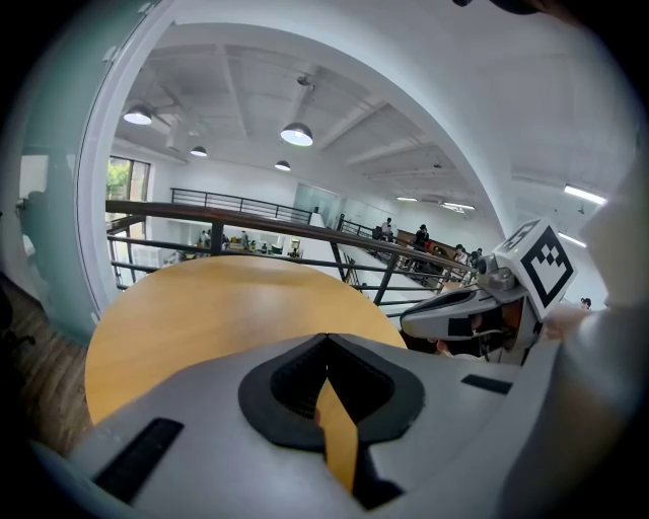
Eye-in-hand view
In this photo, of the spot at (251,157) and the spot at (211,252), the more distant one is the spot at (251,157).
The 3D distance between the spot at (251,157) and the spot at (223,291) comes to 6.8 m.
The depth gap between the spot at (357,305) and the farther spot at (241,205) is 5.1 m.
